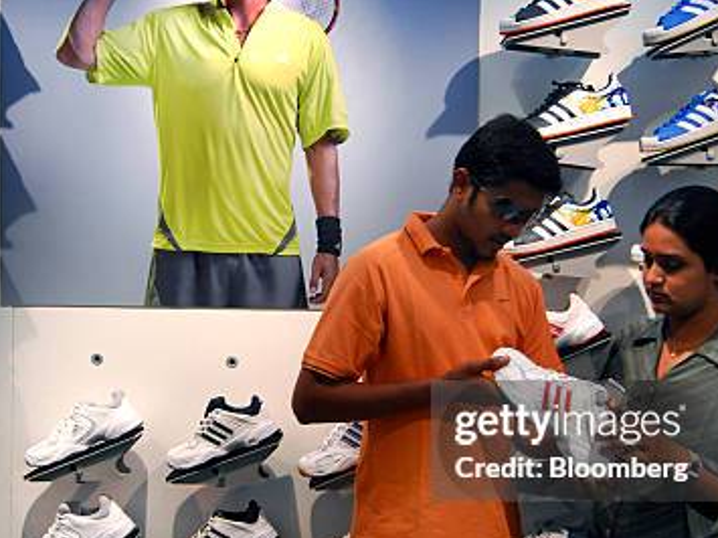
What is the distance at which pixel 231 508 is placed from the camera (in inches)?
134

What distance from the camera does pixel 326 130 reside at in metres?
3.44

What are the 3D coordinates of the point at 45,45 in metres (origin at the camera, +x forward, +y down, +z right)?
(3.44, -0.81, -1.13)

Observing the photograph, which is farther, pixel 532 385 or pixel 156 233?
pixel 156 233

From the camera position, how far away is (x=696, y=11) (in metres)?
3.27

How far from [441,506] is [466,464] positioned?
9.2 inches

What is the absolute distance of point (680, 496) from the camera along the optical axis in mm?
1891

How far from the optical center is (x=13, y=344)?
3461 millimetres

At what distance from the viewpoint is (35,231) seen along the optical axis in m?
3.44

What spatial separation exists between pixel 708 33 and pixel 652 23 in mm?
256

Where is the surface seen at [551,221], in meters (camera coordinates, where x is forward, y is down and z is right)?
(3.24, -0.16, 0.64)

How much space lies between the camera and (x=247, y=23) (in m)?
3.45

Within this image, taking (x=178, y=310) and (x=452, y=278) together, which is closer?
(x=452, y=278)

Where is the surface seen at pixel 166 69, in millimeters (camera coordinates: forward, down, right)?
(3421, -711, -687)

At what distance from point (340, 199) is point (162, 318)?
0.78 m

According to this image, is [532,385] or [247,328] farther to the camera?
[247,328]

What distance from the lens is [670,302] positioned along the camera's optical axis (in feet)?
6.85

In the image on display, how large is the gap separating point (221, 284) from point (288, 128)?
0.61m

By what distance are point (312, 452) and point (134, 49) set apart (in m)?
1.57

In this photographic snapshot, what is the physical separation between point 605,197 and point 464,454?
5.99 ft

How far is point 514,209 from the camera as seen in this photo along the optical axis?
2.12m
